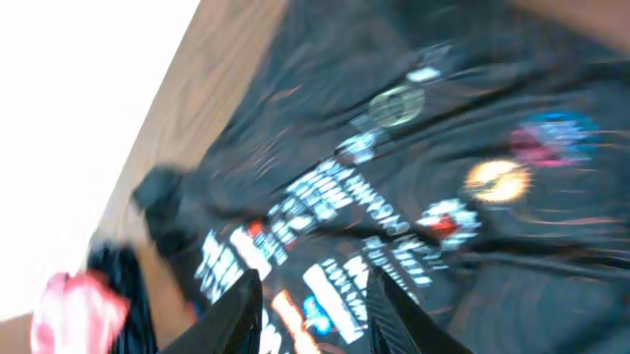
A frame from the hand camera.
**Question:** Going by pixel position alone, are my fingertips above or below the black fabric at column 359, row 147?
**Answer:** Below

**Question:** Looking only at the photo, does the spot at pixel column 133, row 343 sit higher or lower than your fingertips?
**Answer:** Lower

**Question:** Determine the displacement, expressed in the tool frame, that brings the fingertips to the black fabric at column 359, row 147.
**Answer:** 4.9 centimetres to the right; 4.4 centimetres down; 25.2 centimetres forward

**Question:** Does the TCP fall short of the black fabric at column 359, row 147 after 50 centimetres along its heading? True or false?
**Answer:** False

